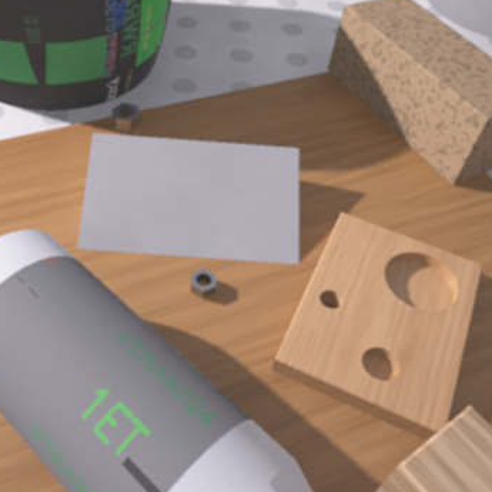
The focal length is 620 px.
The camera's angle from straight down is 41 deg.
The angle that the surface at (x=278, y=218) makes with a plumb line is 70 deg.
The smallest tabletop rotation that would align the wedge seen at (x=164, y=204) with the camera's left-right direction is 1 deg.
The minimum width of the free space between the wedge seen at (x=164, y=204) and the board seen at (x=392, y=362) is 0.3 inches.
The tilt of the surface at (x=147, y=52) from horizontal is 78 deg.
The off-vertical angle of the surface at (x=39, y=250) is 62 deg.
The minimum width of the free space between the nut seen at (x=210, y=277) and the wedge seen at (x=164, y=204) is 0.4 inches.
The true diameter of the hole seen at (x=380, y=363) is 0.5 inches.
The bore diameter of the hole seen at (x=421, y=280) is 1.1 inches.
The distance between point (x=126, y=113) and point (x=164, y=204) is 2.8 inches.
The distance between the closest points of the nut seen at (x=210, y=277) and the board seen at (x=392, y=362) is 1.3 inches.
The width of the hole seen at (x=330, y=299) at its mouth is 0.3 inches.
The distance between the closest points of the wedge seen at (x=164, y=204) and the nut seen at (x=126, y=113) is 1.0 inches.
